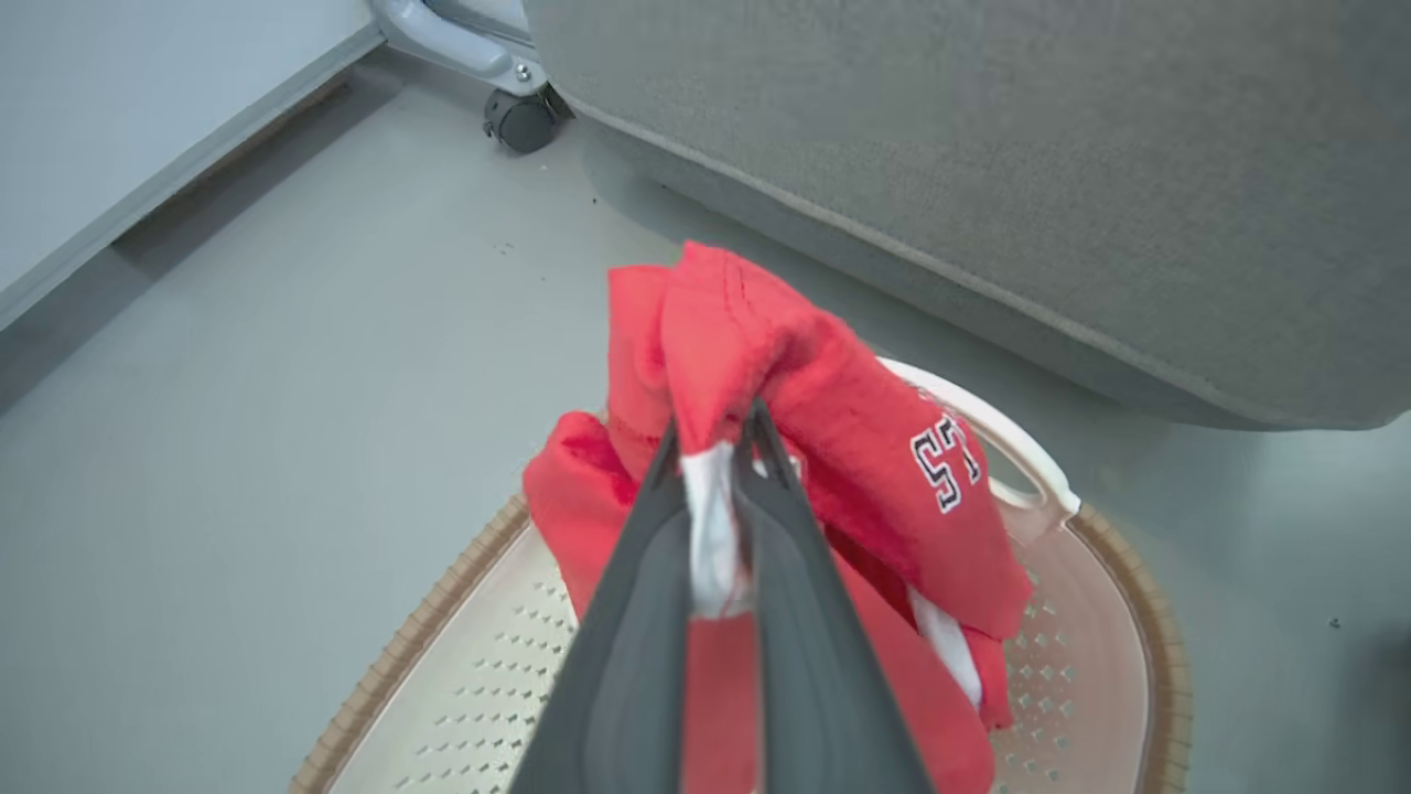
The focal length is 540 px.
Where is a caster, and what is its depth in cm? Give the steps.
Position in the image: (521, 119)
Edge pixels: (484, 122), (556, 119)
Apparent size = sqrt((556 - 484)**2 + (122 - 119)**2) = 72 px
Actual size ~ 6.6 cm
Distance = focal length * actual size / apparent size = 540 * 6.6 / 72 = 49.5 cm
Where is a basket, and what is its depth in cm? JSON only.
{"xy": [428, 731], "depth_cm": 20.7}
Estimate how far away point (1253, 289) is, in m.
0.21
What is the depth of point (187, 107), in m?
0.42
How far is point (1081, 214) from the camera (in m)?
0.23
